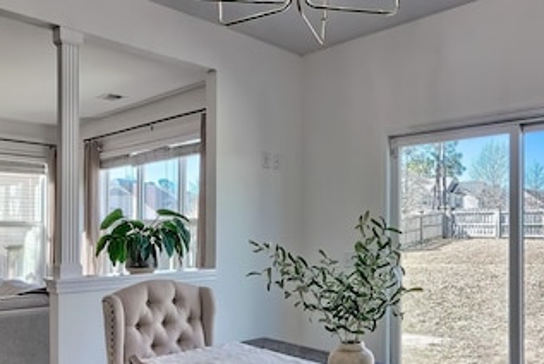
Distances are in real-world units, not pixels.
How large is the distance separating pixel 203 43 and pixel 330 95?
1000mm

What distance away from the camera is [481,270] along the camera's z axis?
2.92m

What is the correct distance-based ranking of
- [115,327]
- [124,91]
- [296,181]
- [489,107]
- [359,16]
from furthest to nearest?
[124,91] → [296,181] → [359,16] → [489,107] → [115,327]

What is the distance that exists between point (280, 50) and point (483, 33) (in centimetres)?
171

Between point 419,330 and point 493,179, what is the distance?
1177 millimetres

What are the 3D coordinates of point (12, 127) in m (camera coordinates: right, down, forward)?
(-3.16, -0.62, 7.20)

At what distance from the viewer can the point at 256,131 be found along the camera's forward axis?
13.1 feet

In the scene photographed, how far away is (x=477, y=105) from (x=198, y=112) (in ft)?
9.47

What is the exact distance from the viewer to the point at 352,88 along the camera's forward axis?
151 inches

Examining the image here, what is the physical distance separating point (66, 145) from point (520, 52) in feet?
8.91

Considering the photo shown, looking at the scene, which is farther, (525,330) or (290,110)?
(290,110)

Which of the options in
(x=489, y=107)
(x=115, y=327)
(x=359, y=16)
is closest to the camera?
(x=115, y=327)

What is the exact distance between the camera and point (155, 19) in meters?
3.55

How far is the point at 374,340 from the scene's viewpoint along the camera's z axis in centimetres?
343

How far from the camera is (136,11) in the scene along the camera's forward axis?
348 centimetres

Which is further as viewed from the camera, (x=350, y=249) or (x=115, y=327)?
(x=350, y=249)

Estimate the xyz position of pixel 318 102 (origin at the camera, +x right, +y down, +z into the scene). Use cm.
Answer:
(41, -64, 414)

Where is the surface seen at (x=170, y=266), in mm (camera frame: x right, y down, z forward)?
(-975, 884, 5223)

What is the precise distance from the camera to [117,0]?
341 cm

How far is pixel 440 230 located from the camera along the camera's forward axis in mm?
3217

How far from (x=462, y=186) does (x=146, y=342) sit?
6.92 feet

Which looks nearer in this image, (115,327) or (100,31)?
(115,327)

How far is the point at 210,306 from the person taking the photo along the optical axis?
2.82 metres
